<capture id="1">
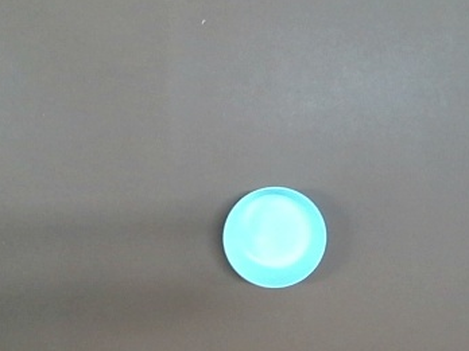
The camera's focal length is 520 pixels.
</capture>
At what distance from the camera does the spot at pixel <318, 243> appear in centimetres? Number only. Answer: 61.6
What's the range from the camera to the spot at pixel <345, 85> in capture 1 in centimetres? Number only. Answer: 62.8
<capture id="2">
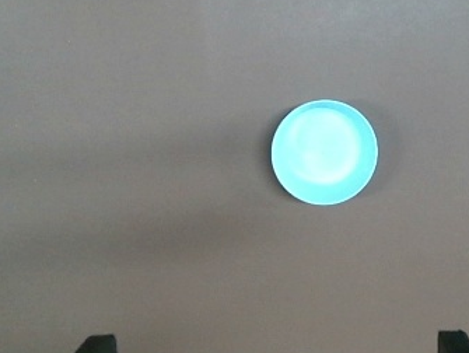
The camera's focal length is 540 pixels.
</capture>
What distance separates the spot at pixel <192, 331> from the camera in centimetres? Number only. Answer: 69.9
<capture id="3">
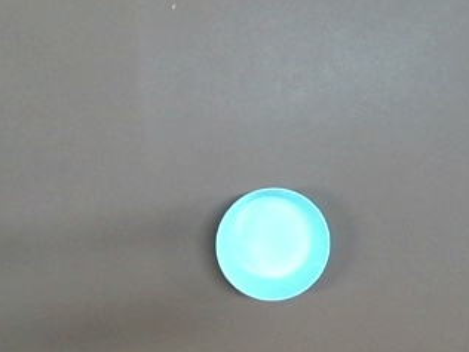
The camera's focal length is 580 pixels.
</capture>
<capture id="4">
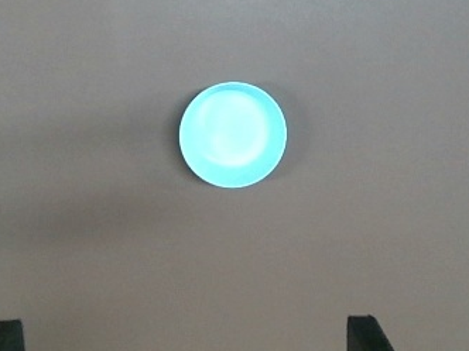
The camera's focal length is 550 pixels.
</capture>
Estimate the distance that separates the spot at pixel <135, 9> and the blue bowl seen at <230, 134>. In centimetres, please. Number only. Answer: 18.2
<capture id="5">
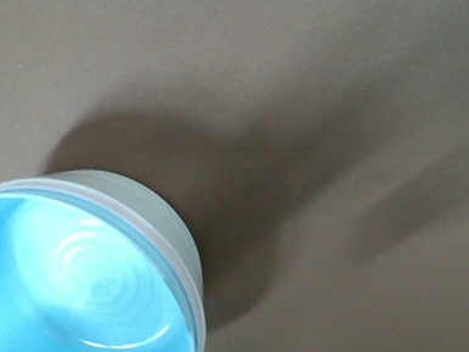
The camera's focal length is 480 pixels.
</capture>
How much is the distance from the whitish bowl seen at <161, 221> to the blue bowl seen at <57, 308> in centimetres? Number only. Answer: 7.8
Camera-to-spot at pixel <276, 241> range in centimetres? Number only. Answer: 21.0
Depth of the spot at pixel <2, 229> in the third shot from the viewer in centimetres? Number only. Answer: 63.5
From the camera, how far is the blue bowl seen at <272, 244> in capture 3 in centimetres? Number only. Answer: 63.2
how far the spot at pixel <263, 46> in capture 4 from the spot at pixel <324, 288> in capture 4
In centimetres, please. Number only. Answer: 30.9
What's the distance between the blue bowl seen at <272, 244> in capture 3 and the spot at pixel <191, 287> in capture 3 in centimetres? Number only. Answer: 10.4
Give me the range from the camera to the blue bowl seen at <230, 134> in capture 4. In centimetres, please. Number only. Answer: 64.5
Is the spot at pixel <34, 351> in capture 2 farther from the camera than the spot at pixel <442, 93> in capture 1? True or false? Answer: True.
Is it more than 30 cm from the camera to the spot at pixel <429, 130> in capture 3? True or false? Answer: True.
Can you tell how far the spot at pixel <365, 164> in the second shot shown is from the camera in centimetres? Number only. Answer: 61.6
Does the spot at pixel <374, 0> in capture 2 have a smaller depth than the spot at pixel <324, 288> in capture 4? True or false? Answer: True.
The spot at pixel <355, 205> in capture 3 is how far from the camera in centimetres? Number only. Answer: 63.7
